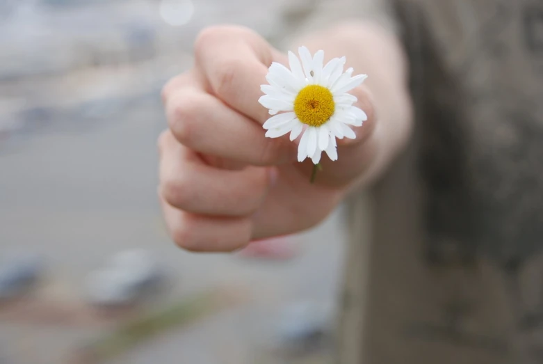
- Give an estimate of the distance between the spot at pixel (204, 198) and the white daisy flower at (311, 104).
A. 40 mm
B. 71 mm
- B.
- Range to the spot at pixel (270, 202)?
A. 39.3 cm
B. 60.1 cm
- A.
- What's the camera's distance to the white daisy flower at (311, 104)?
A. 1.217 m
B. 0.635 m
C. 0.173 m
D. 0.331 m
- D.
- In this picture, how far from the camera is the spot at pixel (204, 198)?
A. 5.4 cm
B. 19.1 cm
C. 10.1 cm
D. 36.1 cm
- D.
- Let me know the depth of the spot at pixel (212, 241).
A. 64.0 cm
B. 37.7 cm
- B.
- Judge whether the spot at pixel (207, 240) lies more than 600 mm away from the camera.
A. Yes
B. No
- B.
